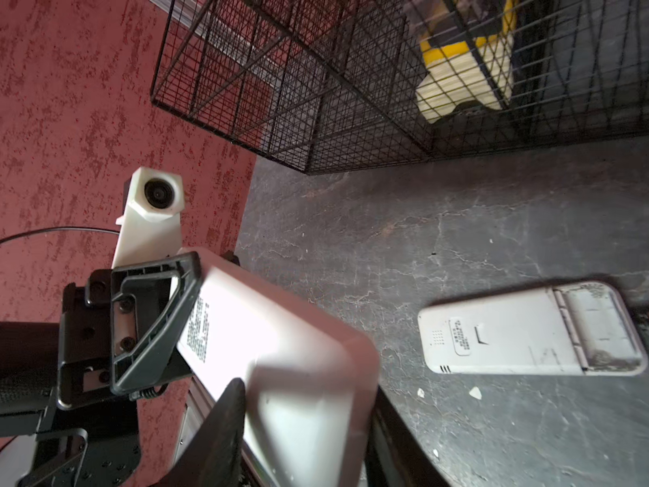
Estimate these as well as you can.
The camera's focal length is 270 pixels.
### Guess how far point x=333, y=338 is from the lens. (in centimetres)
8 cm.

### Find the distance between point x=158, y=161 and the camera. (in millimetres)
546 mm.

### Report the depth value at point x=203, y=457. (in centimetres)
6 cm.

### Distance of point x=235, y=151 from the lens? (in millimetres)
658 mm.

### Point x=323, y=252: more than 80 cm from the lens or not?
No.

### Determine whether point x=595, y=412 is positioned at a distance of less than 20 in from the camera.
Yes.

